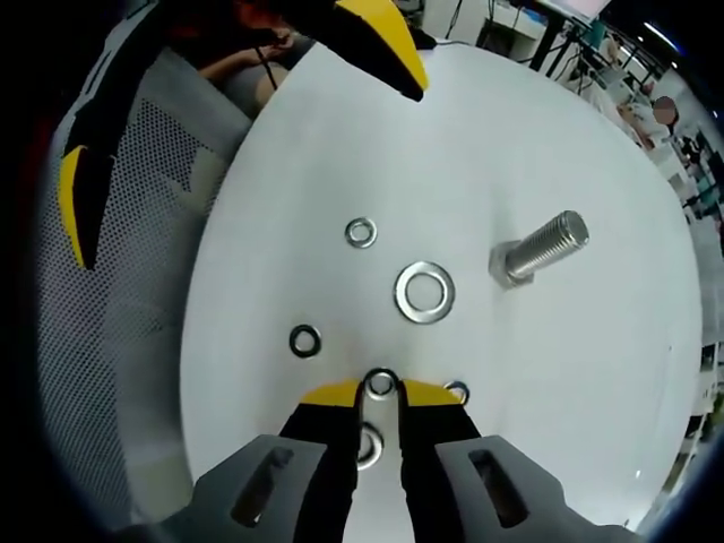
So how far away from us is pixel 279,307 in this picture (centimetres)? Close to 13.4 centimetres.
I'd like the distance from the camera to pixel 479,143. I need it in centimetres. Approximately 16.7 centimetres.
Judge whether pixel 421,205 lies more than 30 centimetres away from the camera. No
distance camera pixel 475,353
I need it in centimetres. About 12.8 centimetres from the camera.
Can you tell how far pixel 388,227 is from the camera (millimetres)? It's about 146 millimetres away.
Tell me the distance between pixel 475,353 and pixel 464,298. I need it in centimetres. Around 3.4 centimetres.
